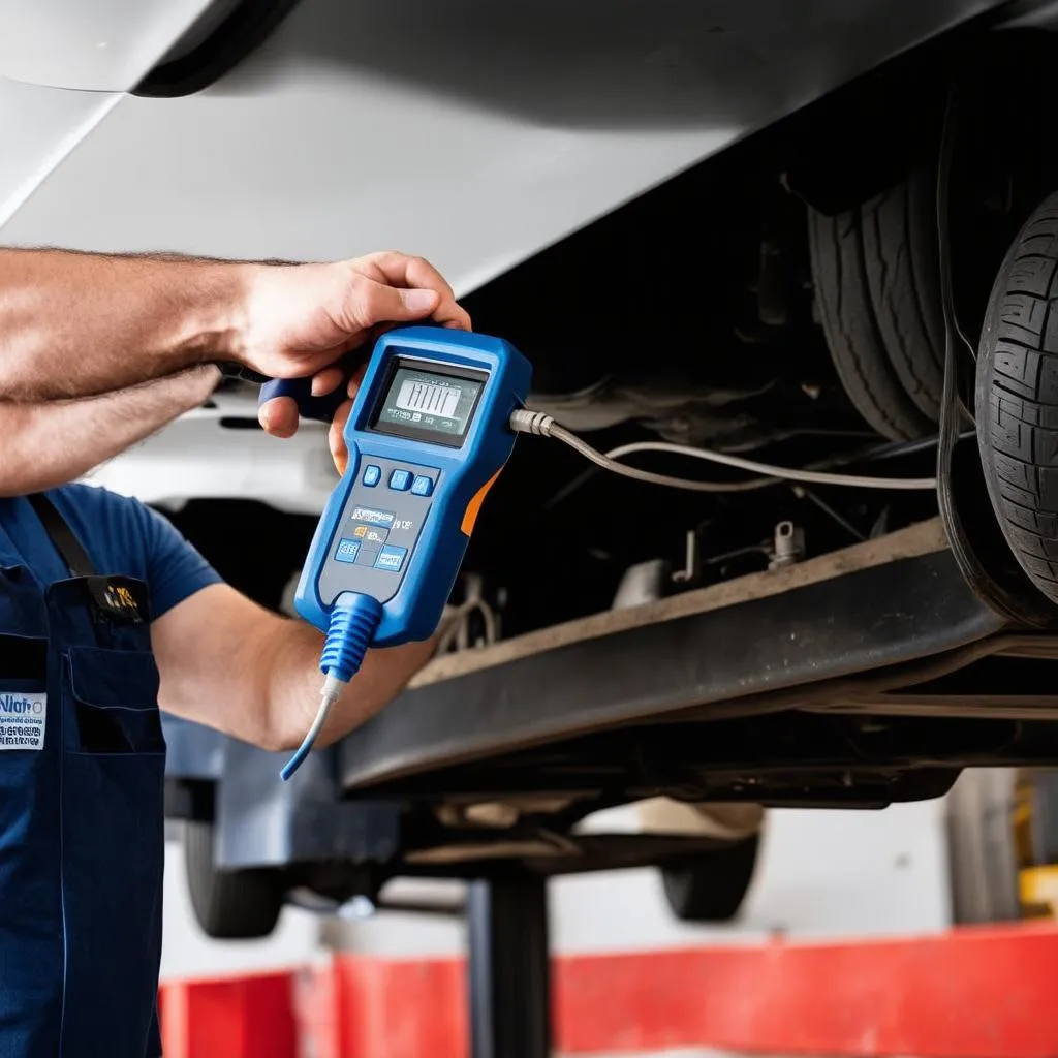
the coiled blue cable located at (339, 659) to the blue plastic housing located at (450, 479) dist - 12cm
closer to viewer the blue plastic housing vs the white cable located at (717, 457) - the blue plastic housing
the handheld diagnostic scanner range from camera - 128cm
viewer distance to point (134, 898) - 143cm
